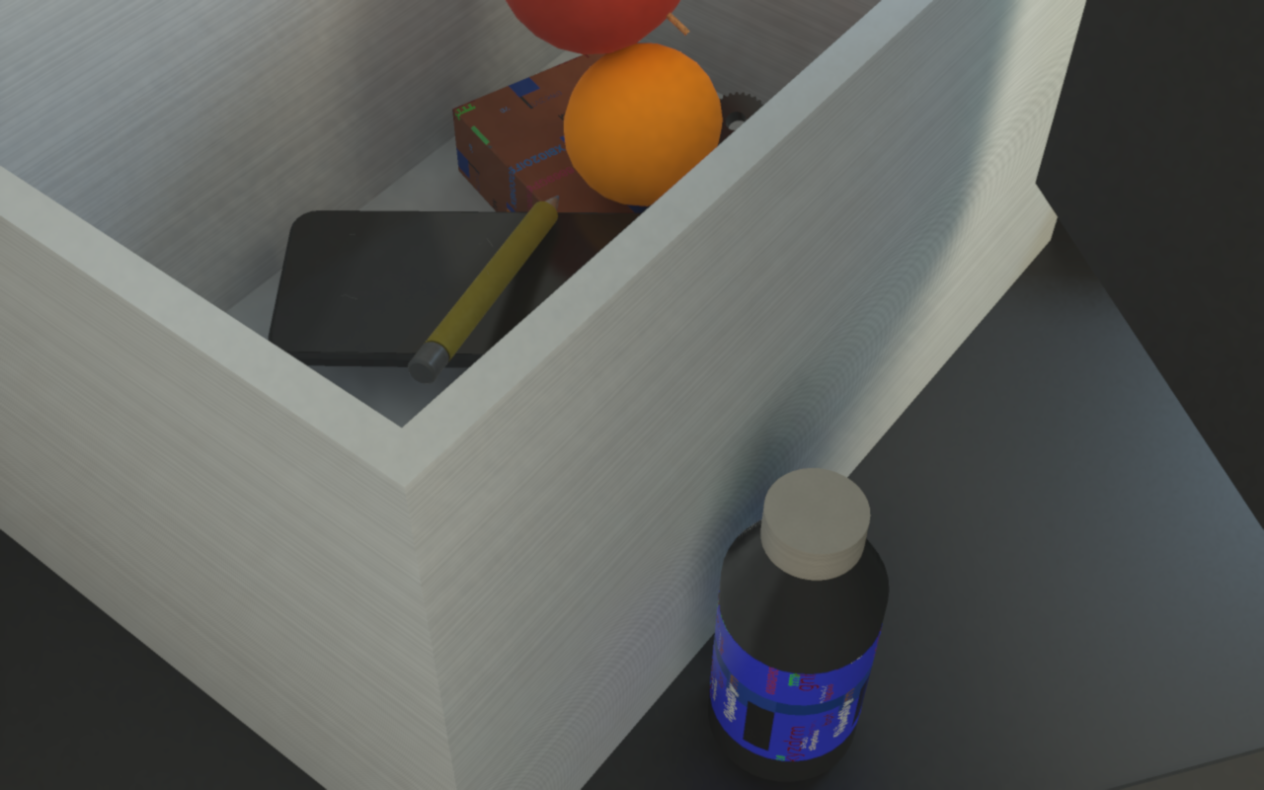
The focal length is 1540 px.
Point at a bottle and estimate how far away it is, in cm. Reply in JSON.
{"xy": [797, 629], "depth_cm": 44.3}
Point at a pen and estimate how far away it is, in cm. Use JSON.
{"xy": [483, 292], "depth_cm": 55.8}
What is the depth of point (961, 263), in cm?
57.5
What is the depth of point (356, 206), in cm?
67.7
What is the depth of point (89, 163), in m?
0.54
